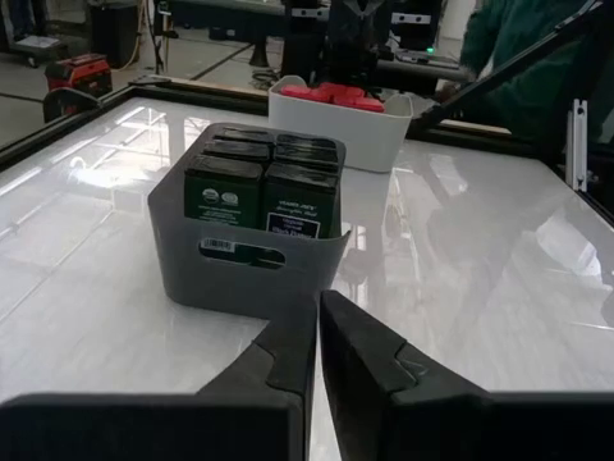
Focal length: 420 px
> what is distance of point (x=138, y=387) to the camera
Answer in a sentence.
The distance from the camera to point (x=138, y=387) comes out to 25.1 centimeters.
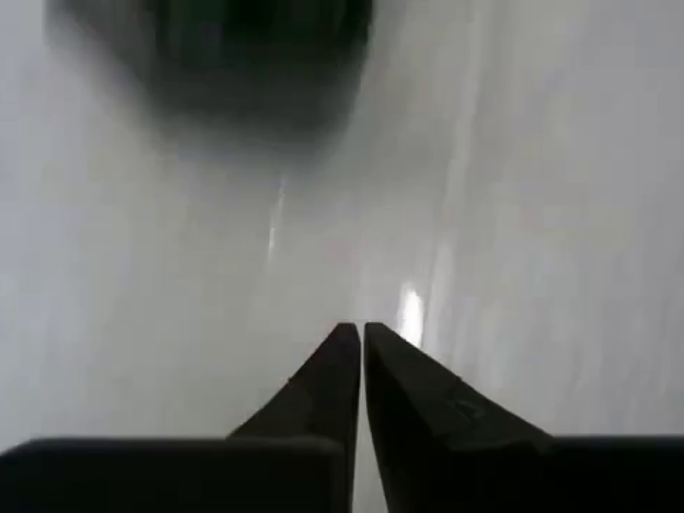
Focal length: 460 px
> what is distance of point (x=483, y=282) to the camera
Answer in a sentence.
The distance from the camera to point (x=483, y=282) comes out to 25.3 centimeters.
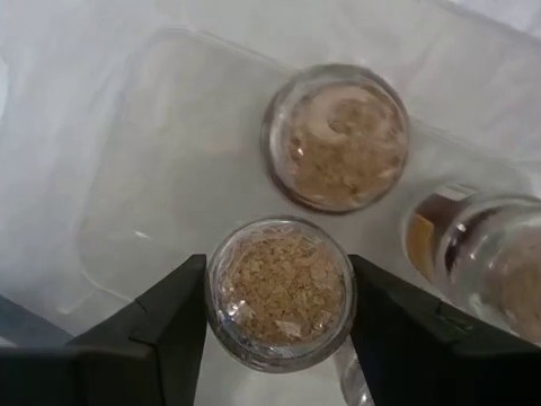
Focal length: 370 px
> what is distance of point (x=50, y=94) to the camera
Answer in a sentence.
The distance from the camera to point (x=50, y=94) comes out to 15.3 centimeters.
